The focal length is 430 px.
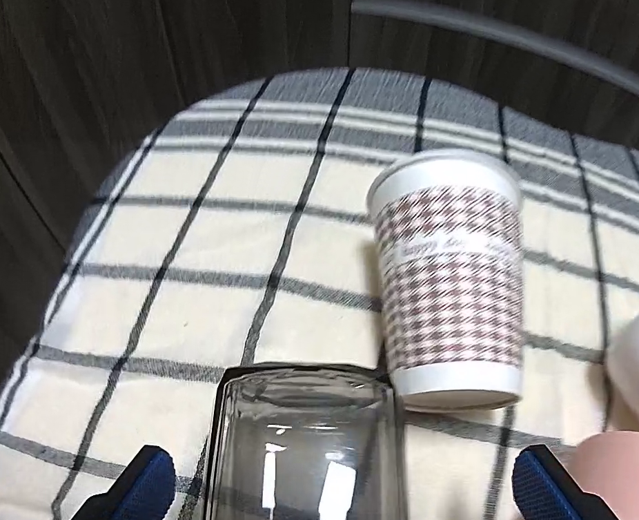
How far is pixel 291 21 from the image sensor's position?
27.52 inches

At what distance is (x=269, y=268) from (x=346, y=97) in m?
0.172

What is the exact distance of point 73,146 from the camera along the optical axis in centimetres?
63.5

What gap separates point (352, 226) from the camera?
0.764 ft

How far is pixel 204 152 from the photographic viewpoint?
278 mm

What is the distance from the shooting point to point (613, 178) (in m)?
0.268

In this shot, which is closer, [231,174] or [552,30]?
[231,174]

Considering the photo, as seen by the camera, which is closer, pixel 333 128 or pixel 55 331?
pixel 55 331

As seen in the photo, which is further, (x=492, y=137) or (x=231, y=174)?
(x=492, y=137)

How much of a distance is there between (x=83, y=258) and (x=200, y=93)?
77.7cm

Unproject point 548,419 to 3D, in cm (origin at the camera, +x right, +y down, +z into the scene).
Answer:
(10.6, 7.0, 16.5)

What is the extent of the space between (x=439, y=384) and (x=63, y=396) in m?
0.175

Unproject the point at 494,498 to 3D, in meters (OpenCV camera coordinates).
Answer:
(0.073, 0.098, 0.146)

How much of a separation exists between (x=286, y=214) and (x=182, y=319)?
0.082 meters

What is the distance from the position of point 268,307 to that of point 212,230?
62mm

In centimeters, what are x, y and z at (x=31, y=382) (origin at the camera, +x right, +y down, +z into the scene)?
(-15.3, 5.7, 17.9)

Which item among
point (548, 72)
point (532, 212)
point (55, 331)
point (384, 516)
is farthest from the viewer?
point (548, 72)

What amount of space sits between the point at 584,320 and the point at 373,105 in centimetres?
21.2

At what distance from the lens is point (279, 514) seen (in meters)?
0.145

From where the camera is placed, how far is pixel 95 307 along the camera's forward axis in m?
0.205

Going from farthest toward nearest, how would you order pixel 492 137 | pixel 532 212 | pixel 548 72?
pixel 548 72 → pixel 492 137 → pixel 532 212

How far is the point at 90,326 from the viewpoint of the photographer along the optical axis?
19.8 centimetres

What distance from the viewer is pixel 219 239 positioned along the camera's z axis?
230mm
